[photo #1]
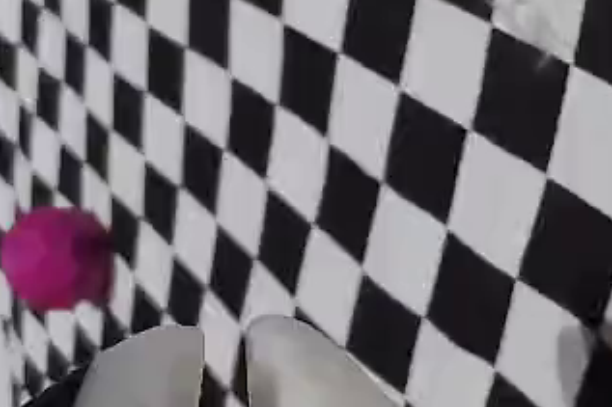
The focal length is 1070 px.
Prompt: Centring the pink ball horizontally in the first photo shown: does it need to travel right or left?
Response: right

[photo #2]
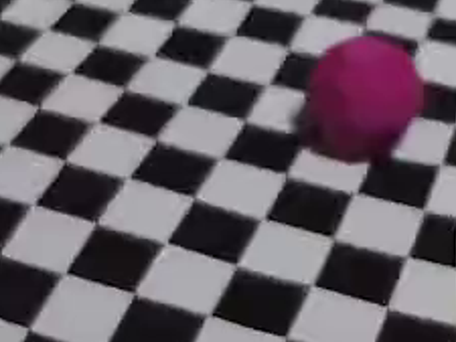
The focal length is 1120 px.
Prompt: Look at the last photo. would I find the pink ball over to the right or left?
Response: right

